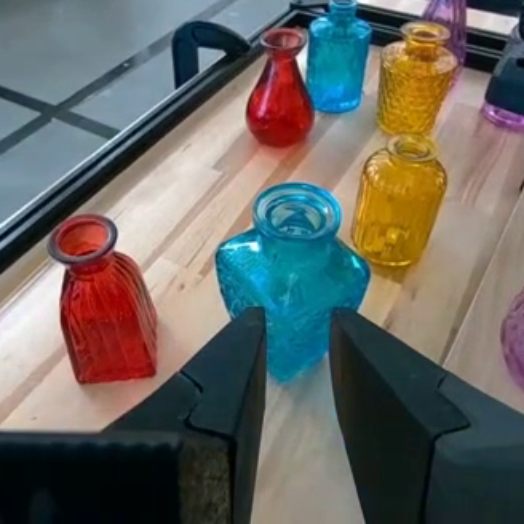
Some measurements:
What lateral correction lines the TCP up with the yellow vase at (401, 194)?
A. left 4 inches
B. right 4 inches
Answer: B
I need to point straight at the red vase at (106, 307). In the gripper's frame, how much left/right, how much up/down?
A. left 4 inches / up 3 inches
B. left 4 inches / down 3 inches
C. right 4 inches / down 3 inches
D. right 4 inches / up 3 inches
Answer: B
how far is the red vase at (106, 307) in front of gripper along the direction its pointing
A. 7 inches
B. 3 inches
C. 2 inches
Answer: A
